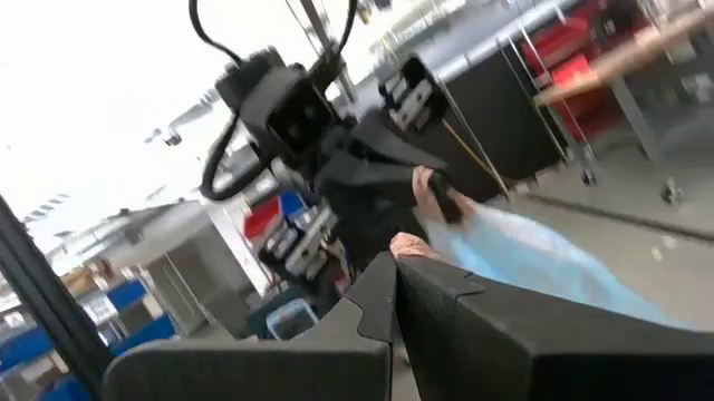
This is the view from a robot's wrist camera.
1. I'd like the distance from the camera to the surface at (645, 241). In centimeters, please. Just the number.
217
2. What's the depth of the surface at (328, 98) in this frame in centimeters? Just the number.
27
3. Is distance camera to the surface at (512, 199) smaller than 700 centimetres? Write 1 for yes and 0 for no.
1
4. which is deeper the surface at (484, 299) or the surface at (358, 47)
surface at (358, 47)
5. For this image, determine the depth of the surface at (442, 29). In centimeters, please. Just the number.
363
6. Give me the range from the camera to the surface at (425, 333). In centimeters, please. Just the number.
8
7. what is distance between the surface at (484, 299) and the surface at (425, 333)
In centimeters, please. Just the number.
2
